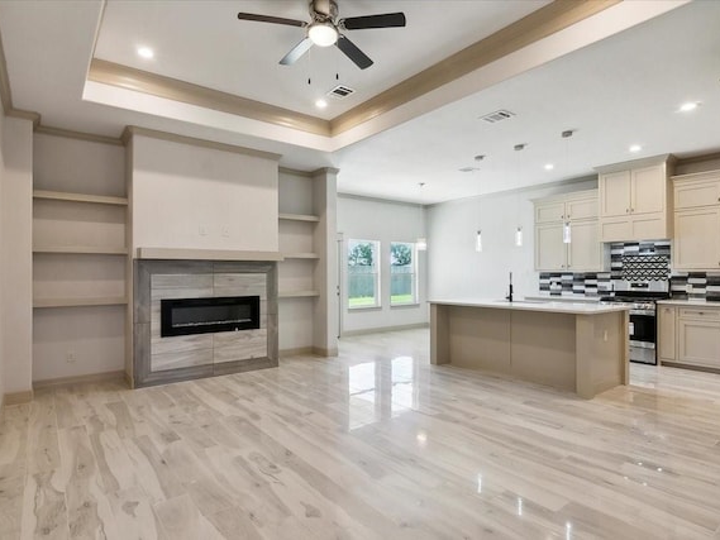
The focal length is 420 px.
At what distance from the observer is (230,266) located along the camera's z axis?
550 cm

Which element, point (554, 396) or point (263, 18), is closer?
point (263, 18)

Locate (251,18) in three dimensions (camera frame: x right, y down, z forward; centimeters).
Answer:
(-77, -178, 296)

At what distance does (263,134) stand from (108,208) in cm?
211

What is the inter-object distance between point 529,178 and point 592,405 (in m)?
4.68

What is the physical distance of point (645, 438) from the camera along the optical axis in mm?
3279

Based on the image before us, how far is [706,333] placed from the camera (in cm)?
545

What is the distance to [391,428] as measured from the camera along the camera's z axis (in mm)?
3519

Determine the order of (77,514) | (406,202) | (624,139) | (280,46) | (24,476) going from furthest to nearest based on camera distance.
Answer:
(406,202), (624,139), (280,46), (24,476), (77,514)

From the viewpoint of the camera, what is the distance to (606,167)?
6.53 metres

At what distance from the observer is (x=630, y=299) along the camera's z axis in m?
6.45

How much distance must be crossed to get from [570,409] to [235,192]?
4.64 meters

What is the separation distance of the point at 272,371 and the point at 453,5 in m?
4.56

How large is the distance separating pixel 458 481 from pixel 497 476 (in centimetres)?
27

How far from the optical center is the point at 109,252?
4883mm

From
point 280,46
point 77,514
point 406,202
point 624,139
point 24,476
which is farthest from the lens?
point 406,202

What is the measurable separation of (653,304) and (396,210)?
542 centimetres

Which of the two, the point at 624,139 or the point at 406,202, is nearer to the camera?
the point at 624,139

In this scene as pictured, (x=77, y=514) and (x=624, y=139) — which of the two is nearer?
(x=77, y=514)

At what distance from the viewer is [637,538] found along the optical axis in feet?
6.72

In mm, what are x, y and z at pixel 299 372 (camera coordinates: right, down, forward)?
(-802, 1351, 5505)

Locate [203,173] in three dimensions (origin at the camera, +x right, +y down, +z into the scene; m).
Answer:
(-2.00, -1.22, 5.31)

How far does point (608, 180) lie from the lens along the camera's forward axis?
6.55m
